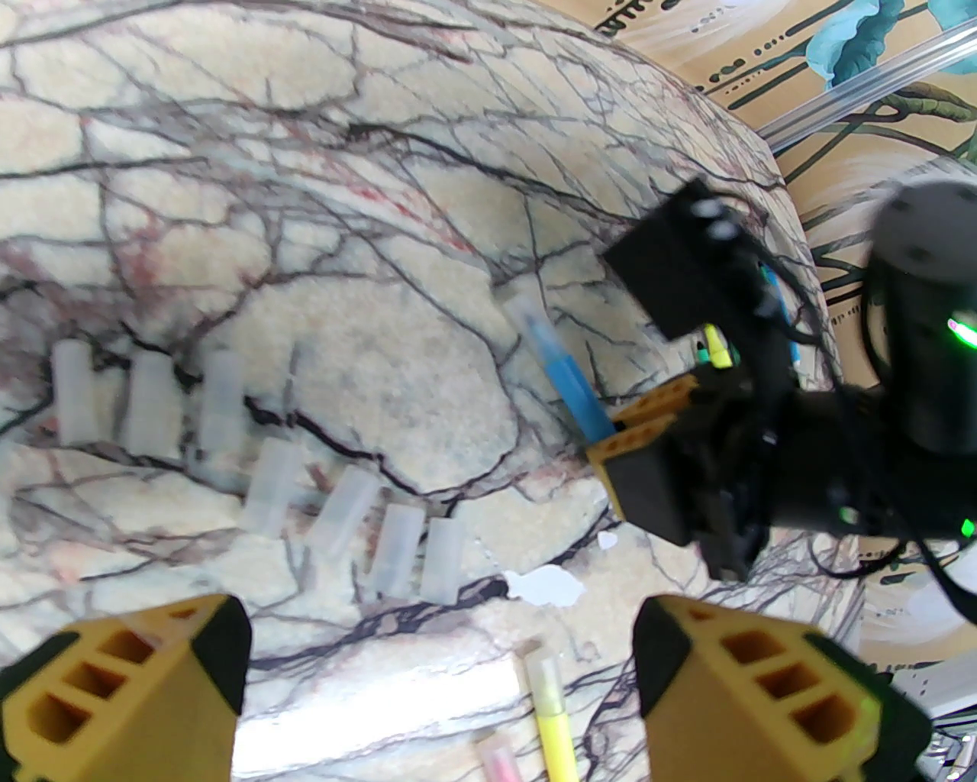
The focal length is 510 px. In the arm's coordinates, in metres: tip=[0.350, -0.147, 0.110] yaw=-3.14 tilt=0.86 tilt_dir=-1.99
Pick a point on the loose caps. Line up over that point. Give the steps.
Loose caps: at (343, 513)
Going straight down, the gripper lands at: (301, 565)
Error right in the picture ≈ 0.015 m
Error up in the picture ≈ 0.020 m
Picture right, in the arm's axes = (cos(yaw), sin(yaw)) = (cos(-3.14), sin(-3.14)) = (-1.000, -0.002)
Picture up, in the arm's axes = (-sin(yaw), cos(yaw)) = (0.002, -1.000)
Move = error right × picture right + error up × picture up = 0.015 × (-1.000, -0.002) + 0.020 × (0.002, -1.000) = (-0.015, -0.020) m
New position = tip + move = (0.350, -0.147) + (-0.015, -0.020) = (0.335, -0.167) m
Length of the move = √((-0.015)² + (-0.020)²) = 0.025 m
Already lined up (within 0.02 m)? 0.025 ≥ 0.02, so no
